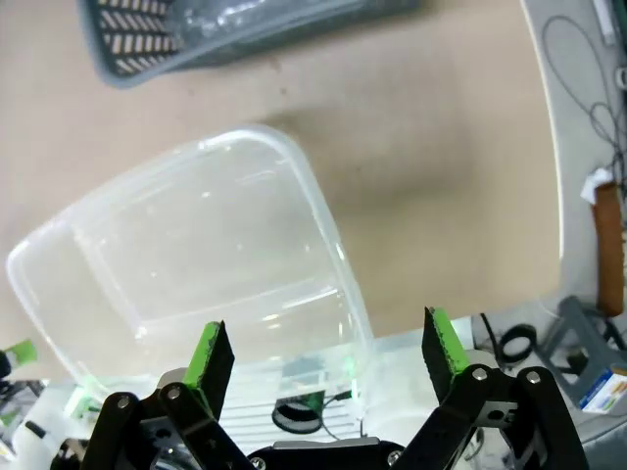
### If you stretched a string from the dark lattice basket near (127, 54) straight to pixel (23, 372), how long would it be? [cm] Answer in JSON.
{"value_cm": 69}

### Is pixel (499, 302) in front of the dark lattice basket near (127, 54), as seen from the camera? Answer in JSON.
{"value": false}

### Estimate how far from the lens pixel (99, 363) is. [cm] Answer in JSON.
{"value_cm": 45}

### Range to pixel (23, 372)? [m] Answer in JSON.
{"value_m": 0.51}

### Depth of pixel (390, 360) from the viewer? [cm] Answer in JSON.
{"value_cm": 45}

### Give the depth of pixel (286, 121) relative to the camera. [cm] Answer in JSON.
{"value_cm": 28}

